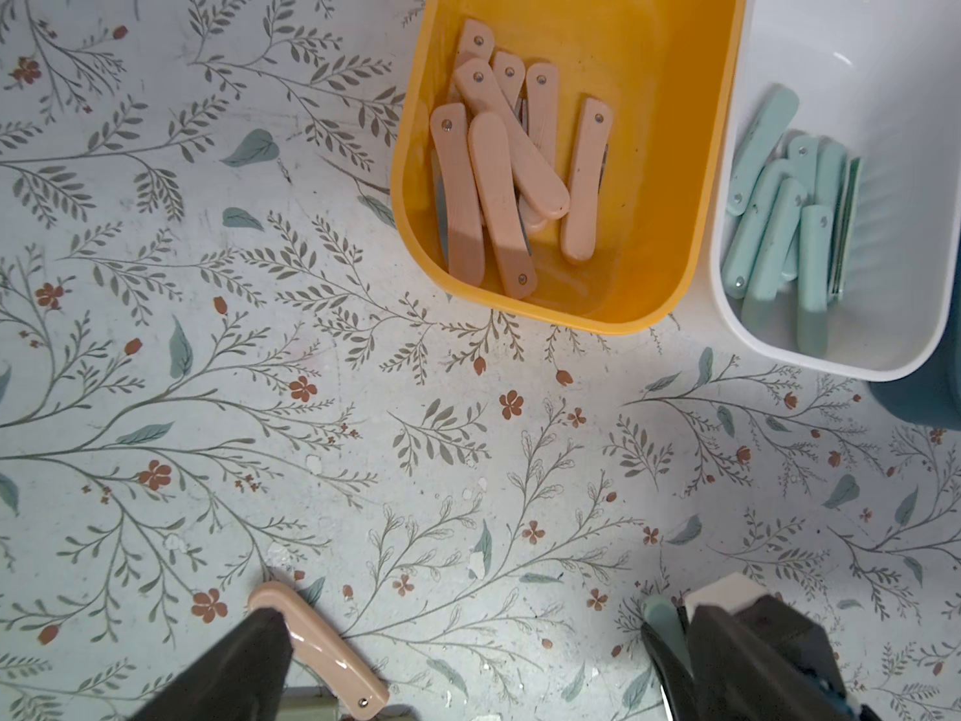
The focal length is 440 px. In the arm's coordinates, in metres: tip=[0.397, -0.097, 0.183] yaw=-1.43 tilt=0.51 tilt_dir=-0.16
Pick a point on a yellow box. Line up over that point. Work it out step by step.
Yellow box: pixel (648, 55)
Going straight down, the gripper lands at: (453, 478)
Gap right in the image: about 0.132 m
Gap up in the image: about 0.263 m
Image right, in the arm's axes = (cos(yaw), sin(yaw)) = (cos(-1.43), sin(-1.43)) = (0.140, -0.990)
Image up, in the arm's axes = (-sin(yaw), cos(yaw)) = (0.990, 0.140)
Move = gap right * image right + gap up * image up = 0.132 * (0.140, -0.990) + 0.263 * (0.990, 0.140) = (0.279, -0.094) m
Target = tip + move = (0.397, -0.097) + (0.279, -0.094) = (0.676, -0.191) m
Length of the move = sqrt(0.279^2 + (-0.094)^2) = 0.294 m
Lined up before moving (within 0.02 m)? 0.294 >= 0.02, so no
